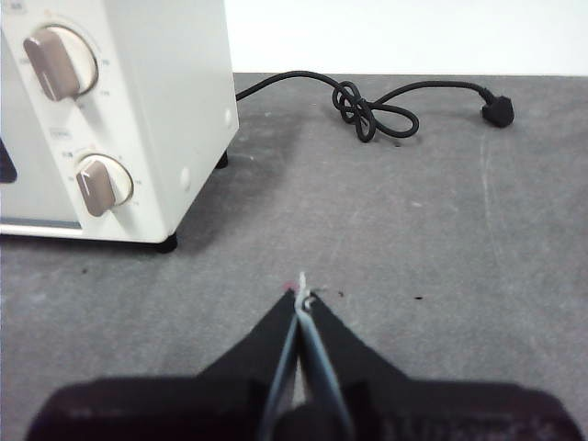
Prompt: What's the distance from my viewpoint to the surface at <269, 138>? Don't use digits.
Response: Fifty-one centimetres.

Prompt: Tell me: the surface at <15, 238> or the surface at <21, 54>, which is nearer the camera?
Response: The surface at <21, 54>.

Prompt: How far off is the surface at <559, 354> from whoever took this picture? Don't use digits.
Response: Twenty-five centimetres.

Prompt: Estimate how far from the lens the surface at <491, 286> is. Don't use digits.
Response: Thirty centimetres.

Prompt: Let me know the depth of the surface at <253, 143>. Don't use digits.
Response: Fifty centimetres.

